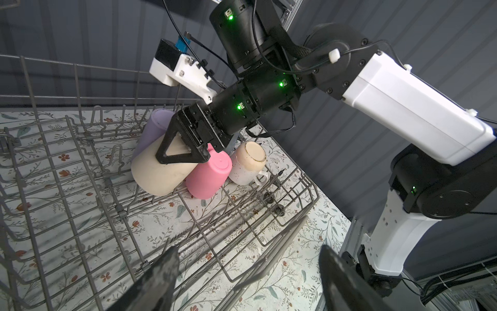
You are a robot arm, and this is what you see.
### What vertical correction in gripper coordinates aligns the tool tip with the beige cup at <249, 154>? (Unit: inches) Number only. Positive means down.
4.3

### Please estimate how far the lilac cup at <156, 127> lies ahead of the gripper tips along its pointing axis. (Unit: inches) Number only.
9.3

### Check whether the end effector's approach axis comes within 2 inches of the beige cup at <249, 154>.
No.

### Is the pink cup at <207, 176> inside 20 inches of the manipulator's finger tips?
Yes.

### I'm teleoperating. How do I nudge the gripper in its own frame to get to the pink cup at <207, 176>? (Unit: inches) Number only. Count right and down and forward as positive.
(-3.2, 4.3, 9.6)

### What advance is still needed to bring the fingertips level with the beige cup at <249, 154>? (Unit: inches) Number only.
13.2

